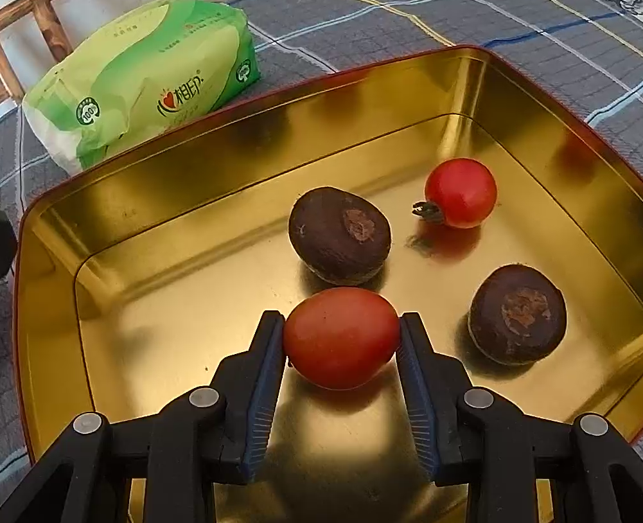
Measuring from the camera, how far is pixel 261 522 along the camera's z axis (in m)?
0.12

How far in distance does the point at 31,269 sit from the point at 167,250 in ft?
0.22

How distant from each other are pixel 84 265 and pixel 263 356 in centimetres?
12.8

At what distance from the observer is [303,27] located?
0.28 meters

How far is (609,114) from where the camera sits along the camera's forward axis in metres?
0.21

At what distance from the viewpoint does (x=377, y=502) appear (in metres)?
0.12

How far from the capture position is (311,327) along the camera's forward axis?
10.9 centimetres

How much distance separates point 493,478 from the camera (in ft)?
0.19

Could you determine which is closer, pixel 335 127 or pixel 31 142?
pixel 335 127

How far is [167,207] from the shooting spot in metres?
0.18

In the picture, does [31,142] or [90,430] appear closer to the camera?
[90,430]

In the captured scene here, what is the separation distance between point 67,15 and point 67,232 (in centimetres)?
78.5

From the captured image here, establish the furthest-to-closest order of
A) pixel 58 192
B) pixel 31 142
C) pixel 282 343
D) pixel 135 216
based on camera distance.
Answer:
pixel 31 142, pixel 135 216, pixel 58 192, pixel 282 343

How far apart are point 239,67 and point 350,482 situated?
0.23 meters

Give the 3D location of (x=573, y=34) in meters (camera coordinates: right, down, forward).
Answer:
(0.245, -0.215, 0.280)

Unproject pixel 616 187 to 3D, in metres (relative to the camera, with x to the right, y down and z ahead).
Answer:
(0.128, -0.028, 0.134)

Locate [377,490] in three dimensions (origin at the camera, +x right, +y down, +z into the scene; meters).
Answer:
(0.019, 0.081, 0.122)

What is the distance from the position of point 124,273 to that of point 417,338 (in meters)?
0.14

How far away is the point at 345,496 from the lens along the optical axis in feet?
0.40

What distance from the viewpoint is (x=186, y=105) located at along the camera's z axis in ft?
0.65

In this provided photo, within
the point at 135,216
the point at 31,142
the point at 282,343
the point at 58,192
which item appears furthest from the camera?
the point at 31,142

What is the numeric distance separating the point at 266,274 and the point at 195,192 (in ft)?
0.17

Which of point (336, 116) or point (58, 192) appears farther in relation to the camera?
point (336, 116)
